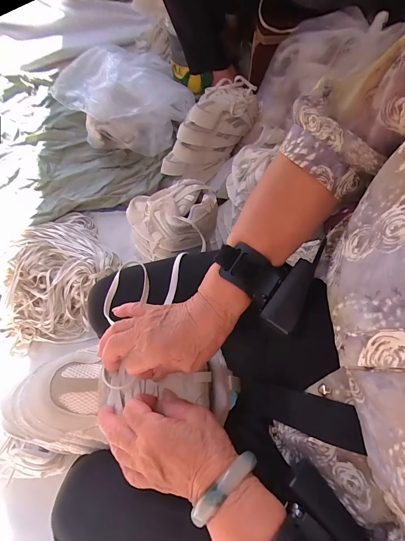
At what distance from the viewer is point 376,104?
219mm

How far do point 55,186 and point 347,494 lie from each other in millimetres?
1045

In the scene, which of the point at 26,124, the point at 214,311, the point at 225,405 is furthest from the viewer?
the point at 26,124

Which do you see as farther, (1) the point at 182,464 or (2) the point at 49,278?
(2) the point at 49,278

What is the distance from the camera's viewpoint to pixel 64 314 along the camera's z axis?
807 mm

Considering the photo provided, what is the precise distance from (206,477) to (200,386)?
0.093 m

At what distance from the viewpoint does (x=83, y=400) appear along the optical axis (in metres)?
0.319

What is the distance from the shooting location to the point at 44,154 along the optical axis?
1.051m

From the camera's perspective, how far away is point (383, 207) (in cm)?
20.7

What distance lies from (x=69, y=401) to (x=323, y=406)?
0.245 m

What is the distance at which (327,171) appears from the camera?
250mm

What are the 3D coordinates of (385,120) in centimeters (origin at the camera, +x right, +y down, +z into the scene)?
(12.8, -10.6, 21.5)

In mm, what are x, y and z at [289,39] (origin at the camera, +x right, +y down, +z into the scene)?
(239, -638, 846)

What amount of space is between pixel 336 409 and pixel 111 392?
0.216 meters

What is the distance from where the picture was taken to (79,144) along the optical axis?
107.1 cm

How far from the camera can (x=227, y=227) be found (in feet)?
2.616

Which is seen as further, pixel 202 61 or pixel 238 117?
pixel 202 61

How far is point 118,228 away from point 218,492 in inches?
32.97

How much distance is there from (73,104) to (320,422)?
1200 millimetres

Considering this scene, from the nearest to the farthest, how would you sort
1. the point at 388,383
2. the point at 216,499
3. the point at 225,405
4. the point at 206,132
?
the point at 388,383, the point at 216,499, the point at 225,405, the point at 206,132

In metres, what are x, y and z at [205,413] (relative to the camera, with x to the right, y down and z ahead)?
(0.002, 0.126, 0.272)

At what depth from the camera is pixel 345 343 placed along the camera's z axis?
197mm

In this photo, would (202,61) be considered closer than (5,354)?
No
